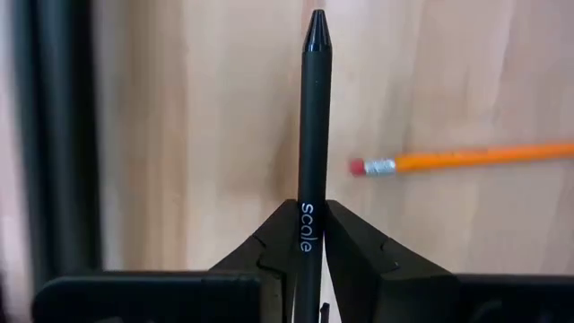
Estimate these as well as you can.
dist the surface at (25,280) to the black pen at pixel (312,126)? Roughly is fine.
Around 14 cm
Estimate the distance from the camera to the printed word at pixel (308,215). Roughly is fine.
Around 10 cm
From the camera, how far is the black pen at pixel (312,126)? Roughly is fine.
Around 9 cm
